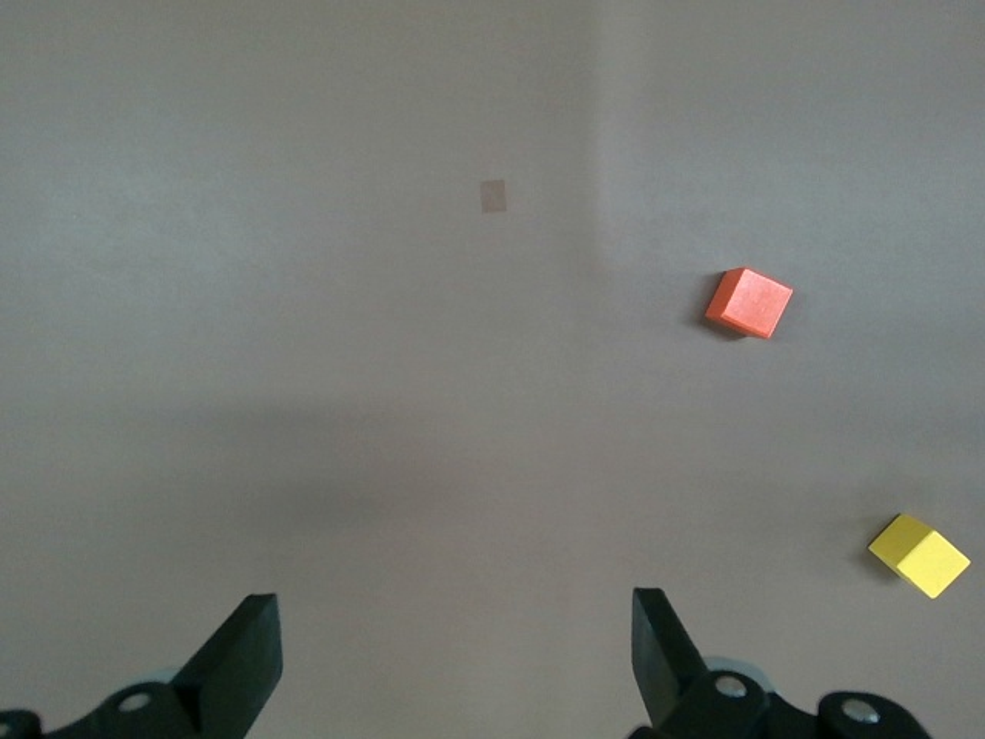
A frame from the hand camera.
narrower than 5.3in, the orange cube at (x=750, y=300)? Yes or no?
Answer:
Yes
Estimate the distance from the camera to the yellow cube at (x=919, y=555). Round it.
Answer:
22in
